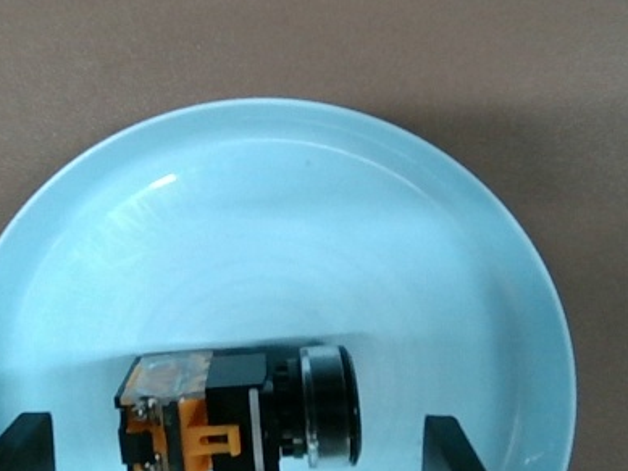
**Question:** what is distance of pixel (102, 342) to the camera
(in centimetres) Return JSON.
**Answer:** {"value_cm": 19.5}

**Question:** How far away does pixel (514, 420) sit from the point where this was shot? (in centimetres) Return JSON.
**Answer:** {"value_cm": 20.3}

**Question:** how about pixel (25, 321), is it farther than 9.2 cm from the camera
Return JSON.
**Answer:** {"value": true}

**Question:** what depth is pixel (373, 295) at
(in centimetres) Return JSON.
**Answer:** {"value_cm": 19.7}

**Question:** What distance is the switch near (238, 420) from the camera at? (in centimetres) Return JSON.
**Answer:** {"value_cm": 16.8}

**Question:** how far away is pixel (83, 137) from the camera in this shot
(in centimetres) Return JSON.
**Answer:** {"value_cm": 19.1}

